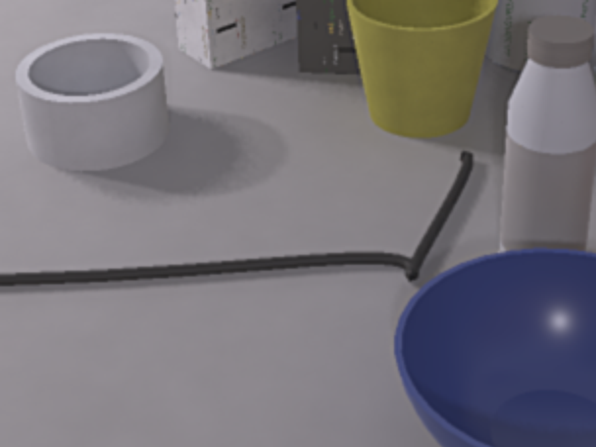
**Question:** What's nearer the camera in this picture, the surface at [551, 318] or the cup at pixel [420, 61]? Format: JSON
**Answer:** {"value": "surface at [551, 318]"}

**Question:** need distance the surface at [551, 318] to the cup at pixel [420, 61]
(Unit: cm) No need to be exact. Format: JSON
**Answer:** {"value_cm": 20}

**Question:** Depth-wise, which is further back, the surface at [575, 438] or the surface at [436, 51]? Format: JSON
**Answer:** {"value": "surface at [436, 51]"}

